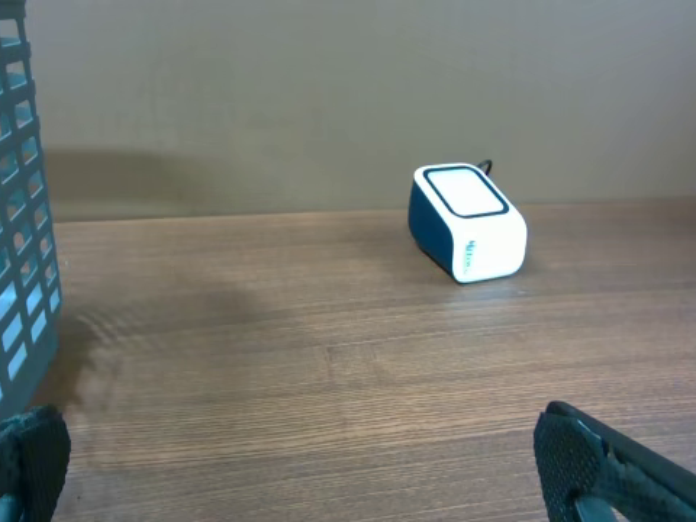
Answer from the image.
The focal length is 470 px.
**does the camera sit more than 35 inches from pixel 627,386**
no

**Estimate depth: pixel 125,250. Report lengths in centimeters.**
51.0

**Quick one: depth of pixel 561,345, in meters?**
0.416

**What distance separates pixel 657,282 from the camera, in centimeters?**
52.5

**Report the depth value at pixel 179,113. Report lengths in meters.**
0.534

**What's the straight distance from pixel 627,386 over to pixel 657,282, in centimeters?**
20.1

